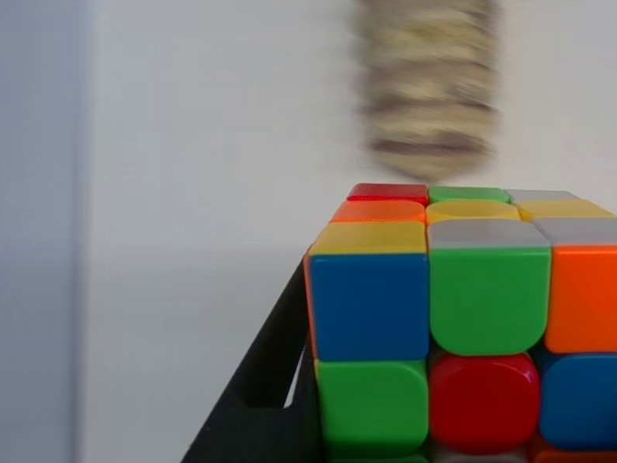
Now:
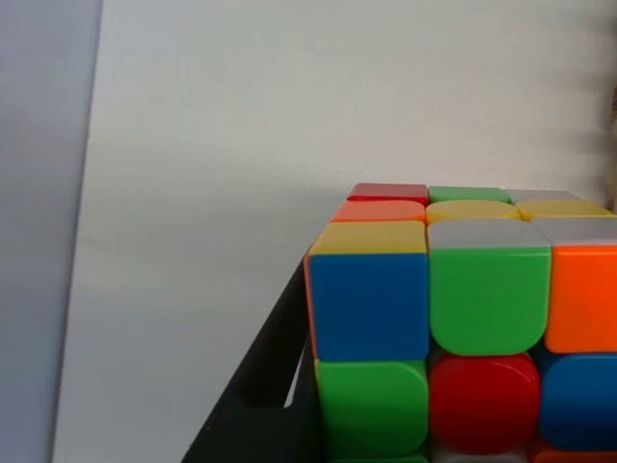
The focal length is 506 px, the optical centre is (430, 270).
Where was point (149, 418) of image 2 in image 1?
[132, 271]
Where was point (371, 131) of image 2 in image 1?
[240, 72]
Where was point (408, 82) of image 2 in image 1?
[258, 39]
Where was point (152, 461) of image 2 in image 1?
[136, 298]
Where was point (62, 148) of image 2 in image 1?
[69, 112]
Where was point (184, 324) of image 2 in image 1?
[147, 209]
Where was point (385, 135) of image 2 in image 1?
[248, 73]
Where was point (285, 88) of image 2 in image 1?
[189, 57]
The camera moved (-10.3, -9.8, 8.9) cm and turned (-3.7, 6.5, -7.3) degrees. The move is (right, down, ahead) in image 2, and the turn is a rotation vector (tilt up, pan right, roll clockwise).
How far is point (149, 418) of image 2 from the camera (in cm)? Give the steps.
In image 1: (132, 271)
Lens distortion: small
Corrected for the turn = (132, 271) rotated by (3.7, -6.5, 7.3) degrees = (52, 192)
Shift in y = 192 − 418 = -226 px
Pixels from centre = 192 − 270 = -78 px
Depth = (focal length × move down − pixels from centre × move ahead) / shift = (506 × (-9.8) − (-78) × 8.9) / (-226) = (-4958.8 − (-694.2)) / (-226) = -4264.6 / (-226) = 18.9 cm
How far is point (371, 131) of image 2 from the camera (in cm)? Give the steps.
In image 1: (240, 72)
Lens distortion: small
Corrected for the turn = (240, 72) rotated by (3.7, -6.5, 7.3) degrees = (196, -6)
Shift in x = 196 − 371 = -175 px
Pixels from centre = 196 − 430 = -234 px
Depth = (focal length × move right − pixels from centre × move ahead) / shift = (506 × (-10.3) − (-234) × 8.9) / (-175) = (-5211.8 − (-2082.6)) / (-175) = -3129.2 / (-175) = 17.9 cm
